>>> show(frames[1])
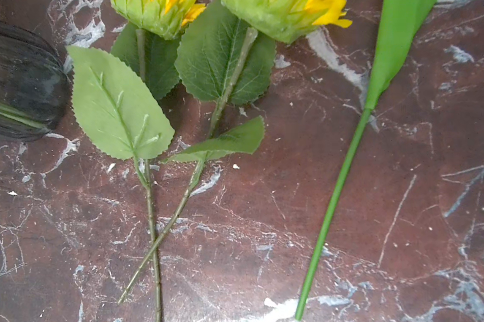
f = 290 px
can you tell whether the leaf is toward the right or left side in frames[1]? Left.
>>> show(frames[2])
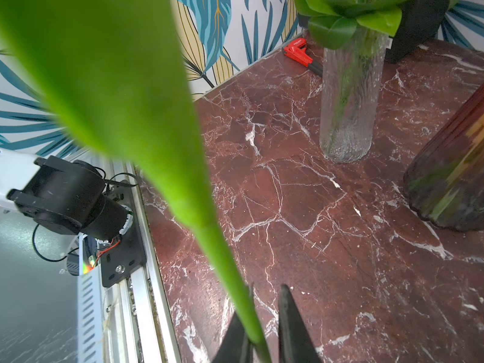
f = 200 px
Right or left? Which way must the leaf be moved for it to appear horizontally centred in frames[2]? Left.
